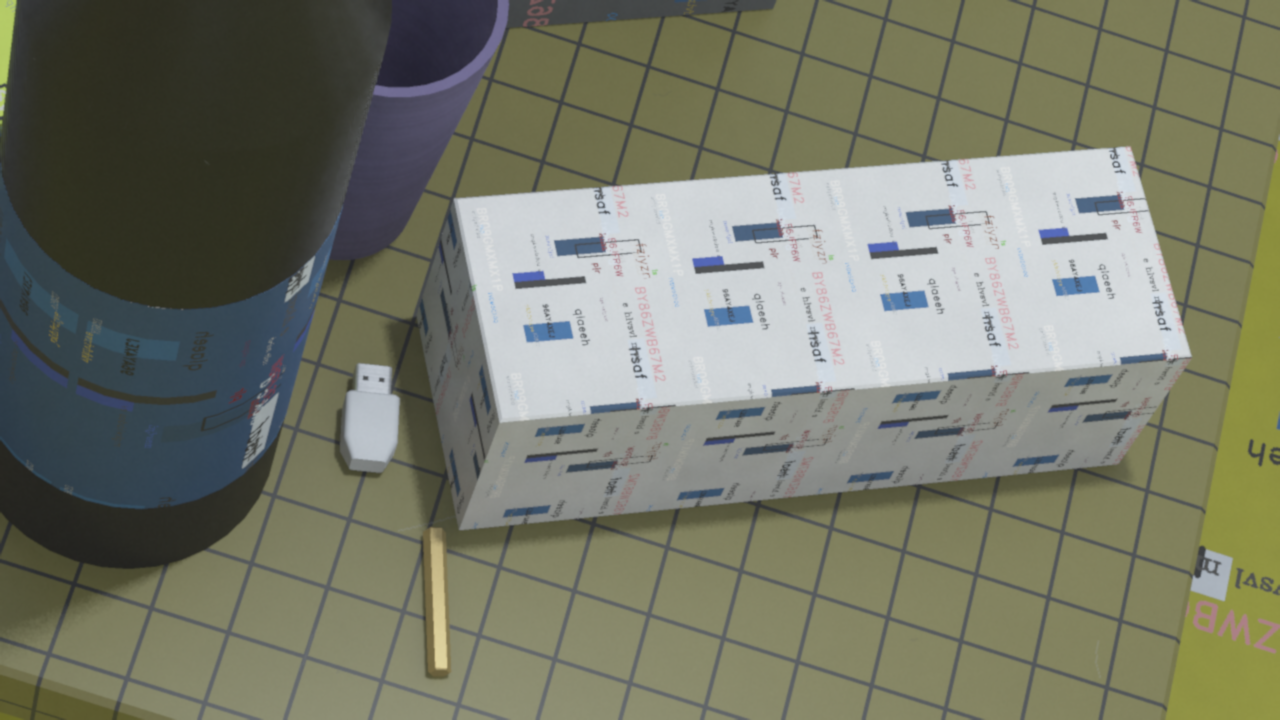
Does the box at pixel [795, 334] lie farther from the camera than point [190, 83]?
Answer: Yes.
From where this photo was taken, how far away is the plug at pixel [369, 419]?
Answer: 113.7 centimetres.
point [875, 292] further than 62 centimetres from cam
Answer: Yes.
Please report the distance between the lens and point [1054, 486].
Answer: 118.7 centimetres.
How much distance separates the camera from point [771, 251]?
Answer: 112.1 centimetres.
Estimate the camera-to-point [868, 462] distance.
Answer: 115.4 centimetres.
